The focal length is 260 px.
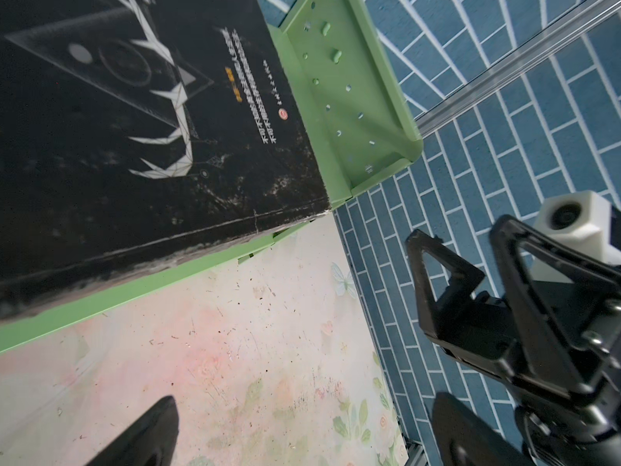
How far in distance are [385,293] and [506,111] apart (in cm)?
47.2

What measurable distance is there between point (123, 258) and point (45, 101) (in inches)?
1.99

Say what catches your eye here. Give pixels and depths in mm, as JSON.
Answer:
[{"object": "shelf", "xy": [344, 93], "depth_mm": 296}, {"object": "black paperback", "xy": [103, 121], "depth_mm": 92}]

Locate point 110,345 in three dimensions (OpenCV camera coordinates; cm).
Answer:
(-25.7, 13.5, 32.2)

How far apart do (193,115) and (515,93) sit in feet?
2.093

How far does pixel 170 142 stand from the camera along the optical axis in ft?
0.351

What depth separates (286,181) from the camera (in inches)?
5.85

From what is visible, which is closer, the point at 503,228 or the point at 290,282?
the point at 503,228

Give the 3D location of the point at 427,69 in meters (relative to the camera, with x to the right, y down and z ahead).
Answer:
(0.201, -0.263, 0.471)

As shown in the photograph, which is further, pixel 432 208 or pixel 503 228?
pixel 432 208

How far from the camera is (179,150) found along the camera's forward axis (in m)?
0.108

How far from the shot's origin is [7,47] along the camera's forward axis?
7.9 centimetres

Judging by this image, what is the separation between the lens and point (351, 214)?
80.5 centimetres

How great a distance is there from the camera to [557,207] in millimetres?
197

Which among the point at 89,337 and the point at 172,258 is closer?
the point at 172,258

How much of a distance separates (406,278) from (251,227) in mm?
650

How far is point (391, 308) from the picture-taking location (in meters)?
0.732

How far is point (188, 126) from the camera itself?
0.115 metres
